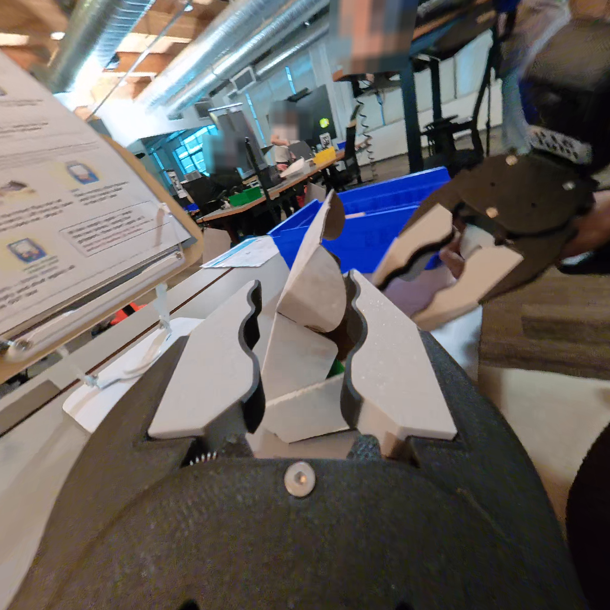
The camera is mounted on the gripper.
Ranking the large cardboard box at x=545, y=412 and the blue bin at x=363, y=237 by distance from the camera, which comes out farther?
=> the blue bin
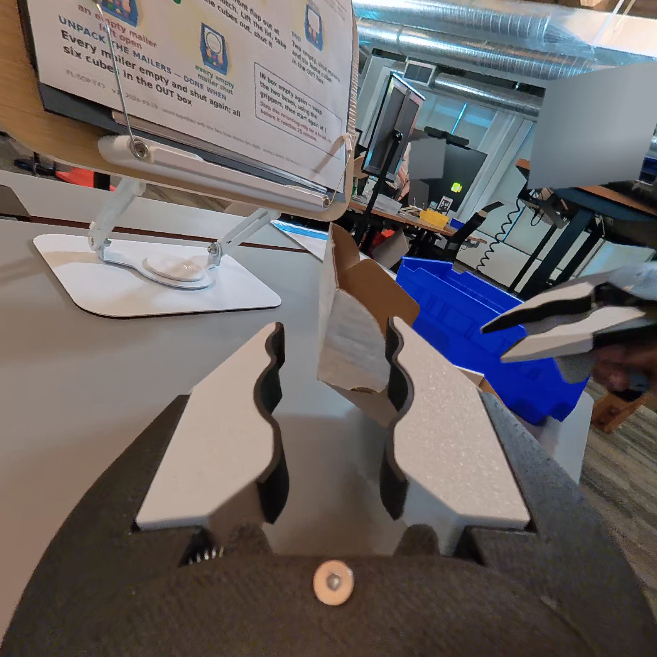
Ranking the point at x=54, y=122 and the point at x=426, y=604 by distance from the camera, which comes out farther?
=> the point at x=54, y=122
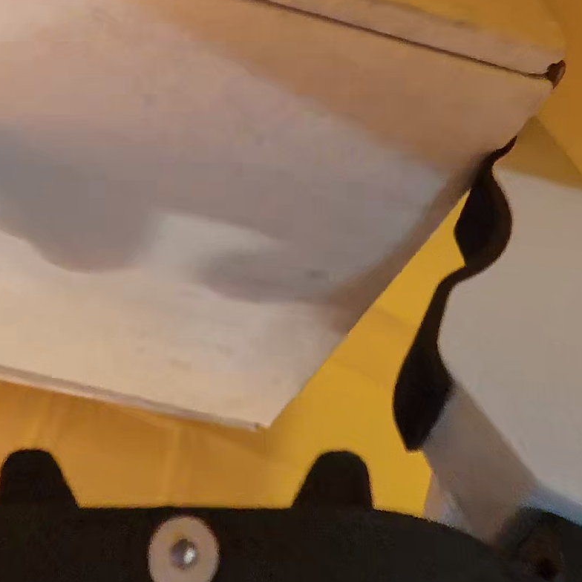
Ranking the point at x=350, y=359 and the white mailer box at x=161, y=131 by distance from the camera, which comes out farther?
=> the point at x=350, y=359
